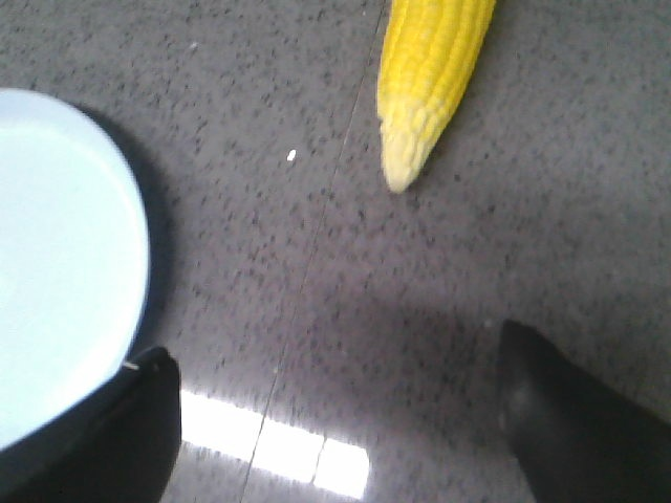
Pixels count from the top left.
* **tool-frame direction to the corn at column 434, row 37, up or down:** up
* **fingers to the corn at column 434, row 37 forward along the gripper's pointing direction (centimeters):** 14.8
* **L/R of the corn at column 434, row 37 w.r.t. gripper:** right
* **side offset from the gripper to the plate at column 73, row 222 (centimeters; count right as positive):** -13.7
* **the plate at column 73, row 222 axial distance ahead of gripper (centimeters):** 15.5
